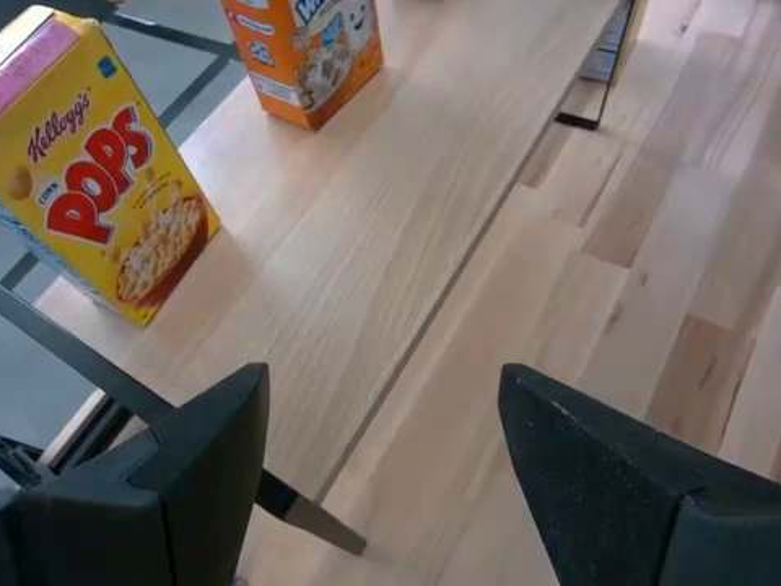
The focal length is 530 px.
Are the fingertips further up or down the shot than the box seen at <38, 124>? down
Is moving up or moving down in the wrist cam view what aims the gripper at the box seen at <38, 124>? up
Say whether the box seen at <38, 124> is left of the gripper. yes
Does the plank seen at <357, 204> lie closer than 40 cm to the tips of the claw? yes
